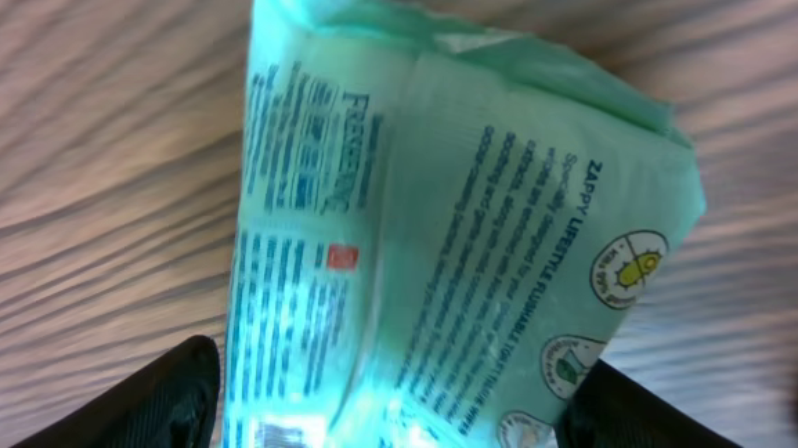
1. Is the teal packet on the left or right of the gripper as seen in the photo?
Right.
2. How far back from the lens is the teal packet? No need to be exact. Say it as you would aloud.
Eight centimetres.
